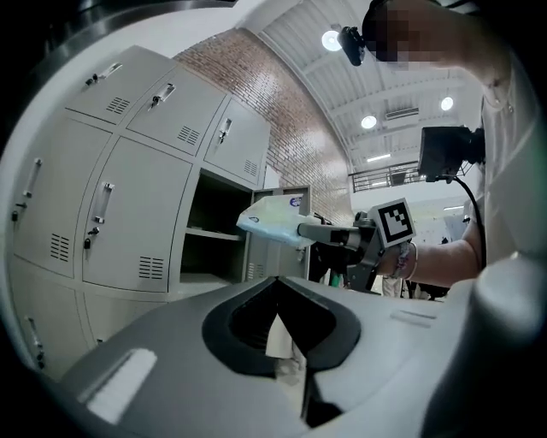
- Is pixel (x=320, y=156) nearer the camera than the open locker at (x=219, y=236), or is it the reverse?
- the open locker at (x=219, y=236)
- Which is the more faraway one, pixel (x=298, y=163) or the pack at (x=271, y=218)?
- pixel (x=298, y=163)
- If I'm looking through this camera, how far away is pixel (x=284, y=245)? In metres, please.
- about 0.468 metres
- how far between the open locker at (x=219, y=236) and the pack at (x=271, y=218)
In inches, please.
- about 12.1 inches
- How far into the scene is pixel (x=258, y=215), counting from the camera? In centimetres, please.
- about 26.8 centimetres
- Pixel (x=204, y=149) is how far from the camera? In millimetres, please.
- about 412 millimetres
